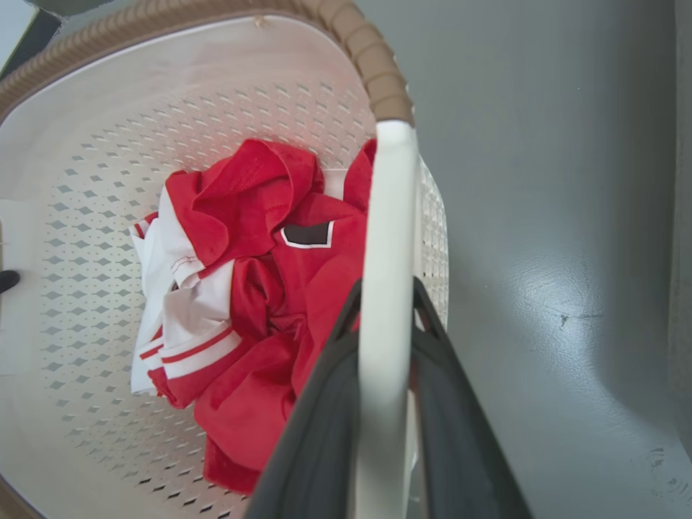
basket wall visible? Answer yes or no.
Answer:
Yes
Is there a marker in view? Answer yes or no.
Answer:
No
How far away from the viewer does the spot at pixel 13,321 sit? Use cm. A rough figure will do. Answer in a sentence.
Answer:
That's 23cm.
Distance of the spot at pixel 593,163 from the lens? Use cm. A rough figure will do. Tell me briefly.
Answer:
Estimated at 33cm.
